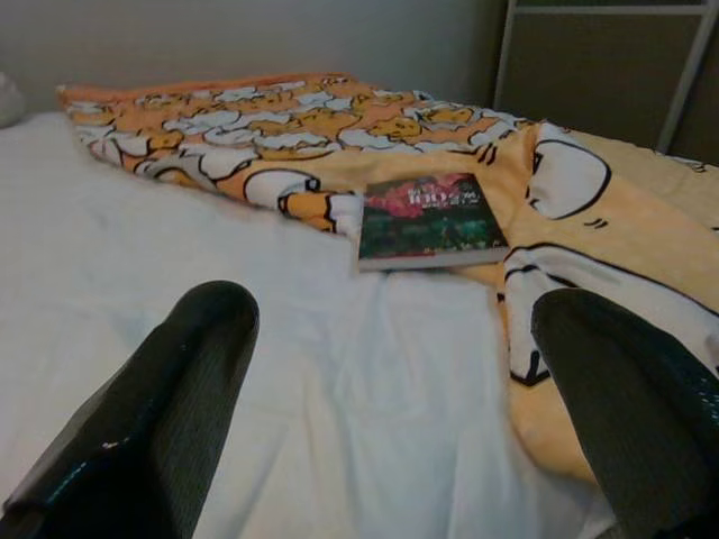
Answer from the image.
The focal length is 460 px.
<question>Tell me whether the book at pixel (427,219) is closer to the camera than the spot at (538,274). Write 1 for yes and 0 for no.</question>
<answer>0</answer>
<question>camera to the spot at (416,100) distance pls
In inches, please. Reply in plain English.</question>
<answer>40.8in or so.</answer>
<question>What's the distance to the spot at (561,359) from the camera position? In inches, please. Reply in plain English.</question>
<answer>Roughly 3.7in from the viewpoint.</answer>
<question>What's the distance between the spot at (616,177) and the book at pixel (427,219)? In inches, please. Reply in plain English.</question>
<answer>About 8.0in, straight-line.</answer>
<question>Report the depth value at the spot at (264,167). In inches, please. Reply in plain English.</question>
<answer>The spot at (264,167) sits about 22.3in away.</answer>
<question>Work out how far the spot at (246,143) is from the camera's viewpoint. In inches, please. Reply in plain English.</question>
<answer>31.0in.</answer>
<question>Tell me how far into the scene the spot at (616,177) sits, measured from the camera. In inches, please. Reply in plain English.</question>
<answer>18.6in or so.</answer>
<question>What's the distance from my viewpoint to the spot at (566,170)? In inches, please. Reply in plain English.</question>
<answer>Somewhere near 19.2in.</answer>
